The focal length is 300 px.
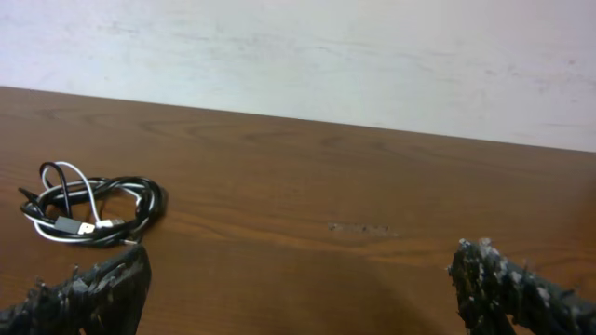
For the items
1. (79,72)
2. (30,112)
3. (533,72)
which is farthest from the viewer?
(79,72)

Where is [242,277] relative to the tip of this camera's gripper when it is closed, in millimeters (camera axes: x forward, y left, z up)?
(190, 50, -71)

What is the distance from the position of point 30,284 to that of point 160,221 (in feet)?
0.391

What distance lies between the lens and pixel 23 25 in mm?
577

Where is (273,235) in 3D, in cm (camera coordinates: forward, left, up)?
(33.3, 2.4, -7.7)

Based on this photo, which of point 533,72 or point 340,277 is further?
point 533,72

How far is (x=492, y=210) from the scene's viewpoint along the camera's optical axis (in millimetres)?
393

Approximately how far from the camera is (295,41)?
532mm

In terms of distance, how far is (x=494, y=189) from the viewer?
0.435 metres

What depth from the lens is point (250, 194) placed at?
0.391 meters

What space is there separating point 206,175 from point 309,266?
20.4cm

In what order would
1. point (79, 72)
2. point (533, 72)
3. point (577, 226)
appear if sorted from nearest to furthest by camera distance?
point (577, 226) → point (533, 72) → point (79, 72)

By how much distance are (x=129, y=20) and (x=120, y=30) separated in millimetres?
28

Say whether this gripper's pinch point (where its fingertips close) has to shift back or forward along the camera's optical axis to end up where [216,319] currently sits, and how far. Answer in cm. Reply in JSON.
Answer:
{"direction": "forward", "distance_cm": 15.4}

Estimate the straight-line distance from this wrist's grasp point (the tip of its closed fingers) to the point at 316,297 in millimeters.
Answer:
197

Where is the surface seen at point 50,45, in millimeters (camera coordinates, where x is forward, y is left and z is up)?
(590, 482, 239)

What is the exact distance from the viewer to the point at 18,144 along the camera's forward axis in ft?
1.514

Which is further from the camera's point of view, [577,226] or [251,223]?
[577,226]

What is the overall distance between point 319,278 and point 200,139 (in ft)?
1.070

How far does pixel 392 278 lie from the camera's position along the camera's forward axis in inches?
11.57

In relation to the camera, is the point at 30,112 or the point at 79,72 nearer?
the point at 30,112

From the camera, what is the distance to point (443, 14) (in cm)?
48.5

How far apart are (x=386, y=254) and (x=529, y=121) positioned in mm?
449

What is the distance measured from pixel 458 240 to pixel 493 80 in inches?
13.38

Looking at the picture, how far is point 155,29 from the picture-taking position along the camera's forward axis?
1.806ft

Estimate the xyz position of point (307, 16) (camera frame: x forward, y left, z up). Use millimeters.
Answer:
(509, -21, 254)

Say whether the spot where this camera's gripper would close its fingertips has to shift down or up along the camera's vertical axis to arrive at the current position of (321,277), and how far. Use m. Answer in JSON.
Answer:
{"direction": "down", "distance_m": 0.072}
